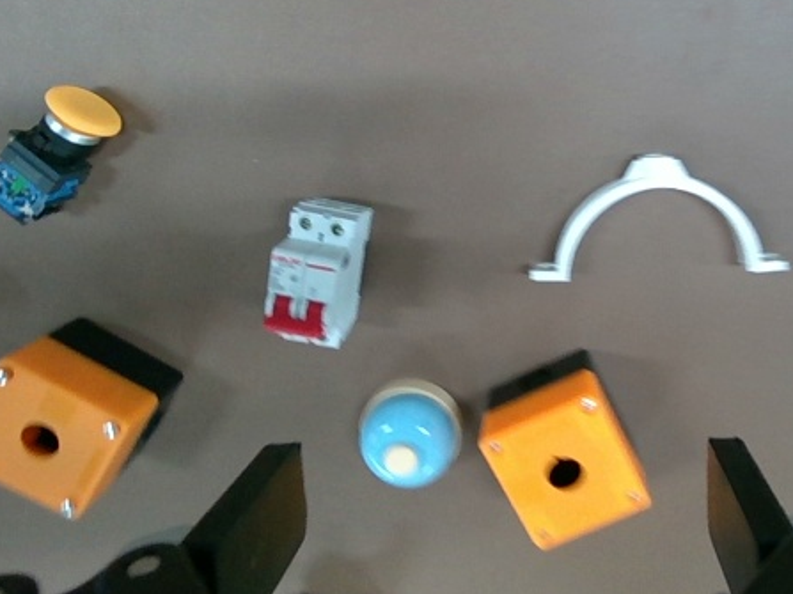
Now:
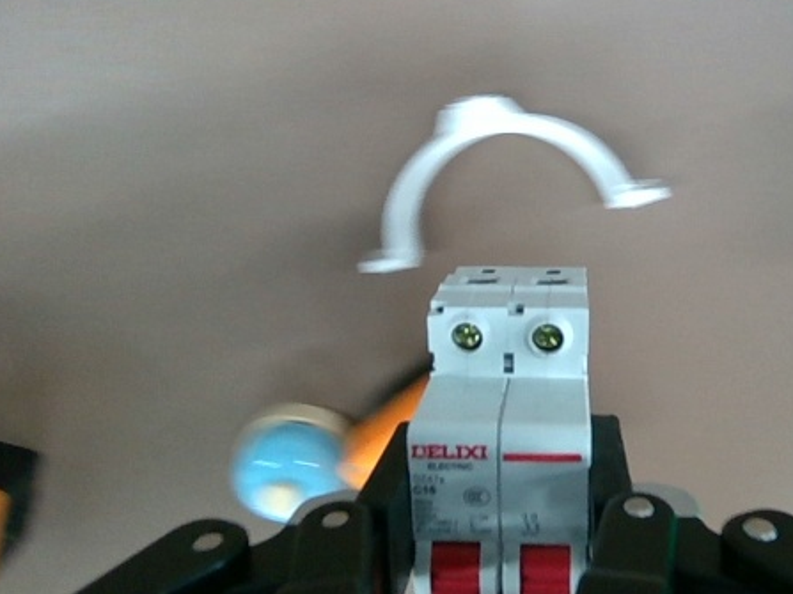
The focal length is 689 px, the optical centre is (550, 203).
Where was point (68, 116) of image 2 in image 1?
[315, 91]
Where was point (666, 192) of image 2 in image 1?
[787, 267]
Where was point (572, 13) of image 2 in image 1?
[751, 106]
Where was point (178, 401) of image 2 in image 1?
[319, 355]
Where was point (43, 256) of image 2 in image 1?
[250, 202]
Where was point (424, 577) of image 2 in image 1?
moved
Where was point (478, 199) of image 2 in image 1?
[632, 238]
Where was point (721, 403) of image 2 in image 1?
[784, 460]
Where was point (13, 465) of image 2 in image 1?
[162, 379]
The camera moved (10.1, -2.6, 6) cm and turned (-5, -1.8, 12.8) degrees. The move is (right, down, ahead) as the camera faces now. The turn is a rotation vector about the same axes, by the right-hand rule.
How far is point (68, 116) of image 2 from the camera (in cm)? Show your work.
Same point in image 1: (315, 91)
Lens distortion: small
With the camera's turn undone = (315, 91) rotated by (5, 1.8, -12.8) degrees = (310, 83)
Parallax in x = 310 − 68 = 242 px
Pixels from centre = 310 − 550 = -240 px
Depth = (focal length × move right − pixels from centre × move ahead) / parallax = (689 × 10.1 − (-240) × 6) / 242 = (6958.9 − (-1440)) / 242 = 8398.9 / 242 = 34.7 cm
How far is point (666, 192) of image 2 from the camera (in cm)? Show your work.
Same point in image 1: (787, 267)
Lens distortion: small
With the camera's turn undone = (787, 267) rotated by (5, 1.8, -12.8) degrees = (813, 151)
Parallax in x = 813 − 666 = 147 px
Pixels from centre = 813 − 550 = 263 px
Depth = (focal length × move right − pixels from centre × move ahead) / parallax = (689 × 10.1 − 263 × 6) / 147 = (6958.9 − 1578) / 147 = 5380.9 / 147 = 36.6 cm
